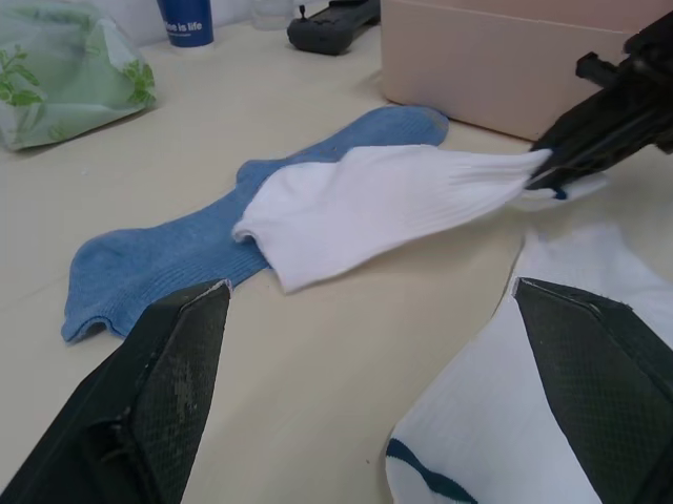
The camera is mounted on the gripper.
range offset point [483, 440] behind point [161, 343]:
10.2 cm
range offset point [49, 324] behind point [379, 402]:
3.0 cm
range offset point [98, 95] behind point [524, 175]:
16.7 cm
